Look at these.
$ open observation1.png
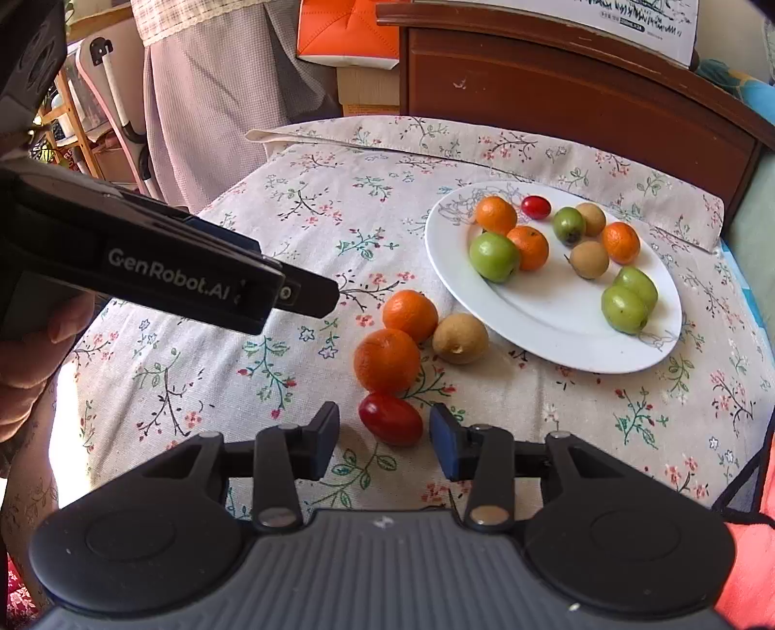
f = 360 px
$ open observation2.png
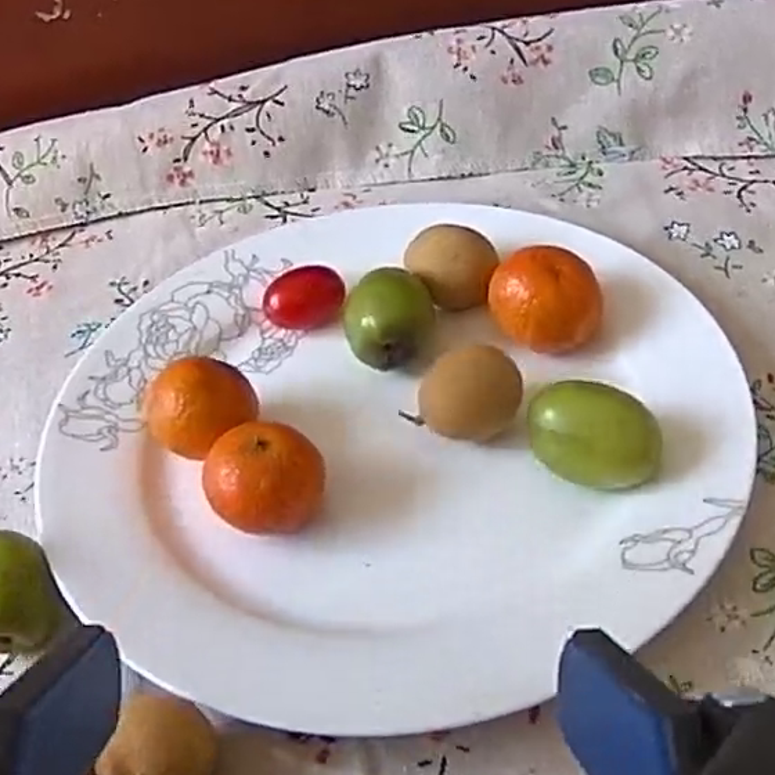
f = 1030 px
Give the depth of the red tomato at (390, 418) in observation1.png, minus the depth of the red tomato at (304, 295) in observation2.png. -17.2 cm.
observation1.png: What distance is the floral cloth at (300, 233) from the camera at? 27.2 cm.
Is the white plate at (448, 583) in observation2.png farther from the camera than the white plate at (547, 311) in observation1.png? Yes.
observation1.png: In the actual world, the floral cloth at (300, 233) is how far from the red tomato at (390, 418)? 17.7 cm.
